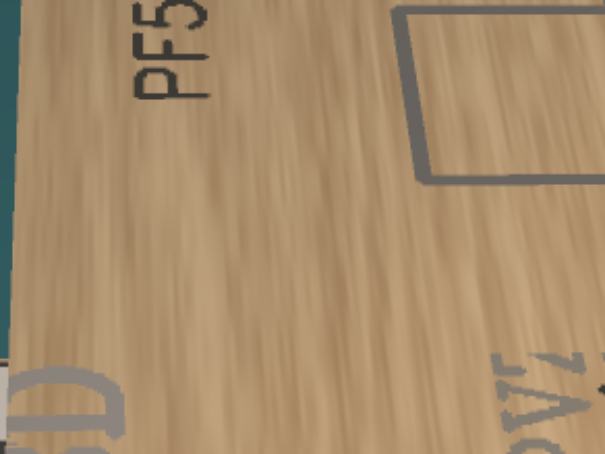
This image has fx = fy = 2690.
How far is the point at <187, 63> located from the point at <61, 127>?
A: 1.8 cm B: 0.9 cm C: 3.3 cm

C

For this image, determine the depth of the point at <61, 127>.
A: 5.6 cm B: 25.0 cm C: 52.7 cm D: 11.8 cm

C

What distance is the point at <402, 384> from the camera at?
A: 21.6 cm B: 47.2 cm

B

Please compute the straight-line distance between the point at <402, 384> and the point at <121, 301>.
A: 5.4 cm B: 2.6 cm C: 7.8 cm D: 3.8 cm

A

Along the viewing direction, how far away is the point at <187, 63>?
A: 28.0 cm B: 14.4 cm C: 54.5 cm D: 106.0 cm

C

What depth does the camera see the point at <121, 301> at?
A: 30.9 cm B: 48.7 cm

B

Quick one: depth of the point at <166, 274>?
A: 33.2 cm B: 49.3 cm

B

